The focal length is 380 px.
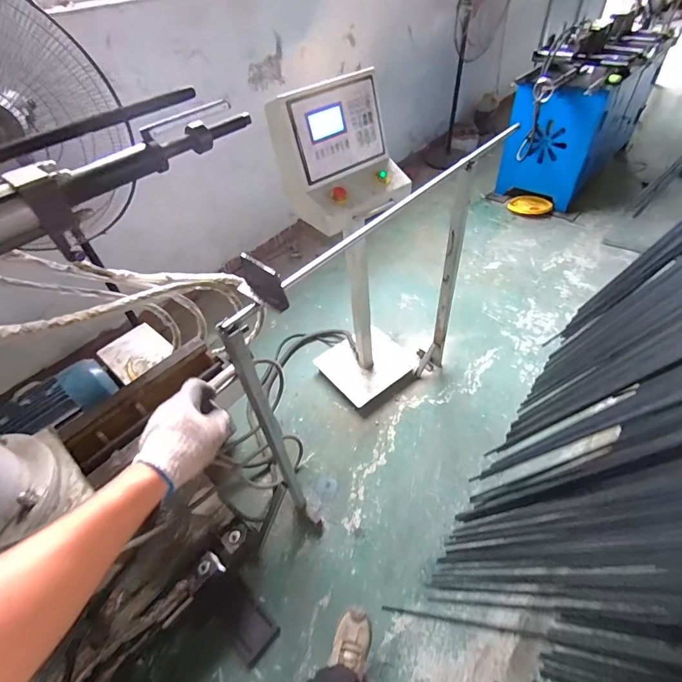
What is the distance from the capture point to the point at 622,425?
2.272 ft

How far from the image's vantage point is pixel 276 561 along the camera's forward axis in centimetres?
138.3

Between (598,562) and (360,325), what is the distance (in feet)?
4.319

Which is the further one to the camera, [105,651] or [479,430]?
[479,430]

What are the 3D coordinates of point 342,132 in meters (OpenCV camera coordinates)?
(0.005, -0.647, 1.172)

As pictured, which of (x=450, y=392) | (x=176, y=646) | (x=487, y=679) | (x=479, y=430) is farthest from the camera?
(x=450, y=392)

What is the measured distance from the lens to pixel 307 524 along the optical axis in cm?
144.8

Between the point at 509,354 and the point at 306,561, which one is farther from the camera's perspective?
the point at 509,354

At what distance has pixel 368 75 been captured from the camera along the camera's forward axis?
3.777ft

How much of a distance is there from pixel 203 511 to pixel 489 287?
1939mm

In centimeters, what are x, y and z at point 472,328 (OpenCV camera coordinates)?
(73.2, -7.0, 210.0)

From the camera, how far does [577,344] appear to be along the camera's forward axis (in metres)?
1.213

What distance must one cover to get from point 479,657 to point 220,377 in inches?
46.34

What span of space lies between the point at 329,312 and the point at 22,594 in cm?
203.2

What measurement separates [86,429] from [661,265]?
1767 millimetres

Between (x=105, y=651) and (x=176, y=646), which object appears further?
(x=176, y=646)

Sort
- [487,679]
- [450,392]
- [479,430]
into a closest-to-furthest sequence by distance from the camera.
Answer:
[487,679] < [479,430] < [450,392]

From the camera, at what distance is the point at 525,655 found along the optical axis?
113.4cm

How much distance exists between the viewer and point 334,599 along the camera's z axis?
4.200 ft

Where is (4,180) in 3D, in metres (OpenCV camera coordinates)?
(-0.645, -0.307, 0.725)

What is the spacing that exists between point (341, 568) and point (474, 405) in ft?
2.948

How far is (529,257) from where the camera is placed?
2505 mm

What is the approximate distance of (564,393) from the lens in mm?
1035
